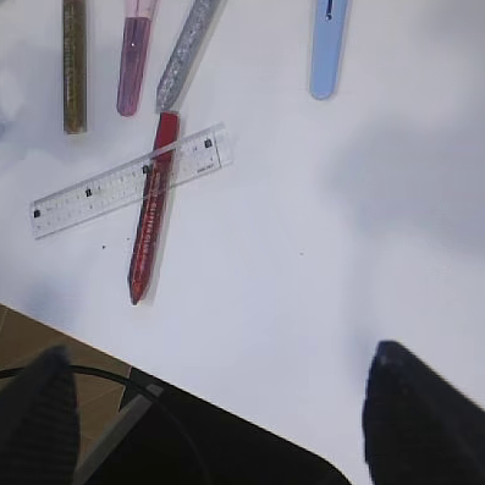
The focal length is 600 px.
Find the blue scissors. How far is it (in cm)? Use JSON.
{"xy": [330, 6], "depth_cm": 37.2}
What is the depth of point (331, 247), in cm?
36.3
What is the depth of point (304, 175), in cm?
37.4
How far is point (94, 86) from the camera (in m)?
0.44
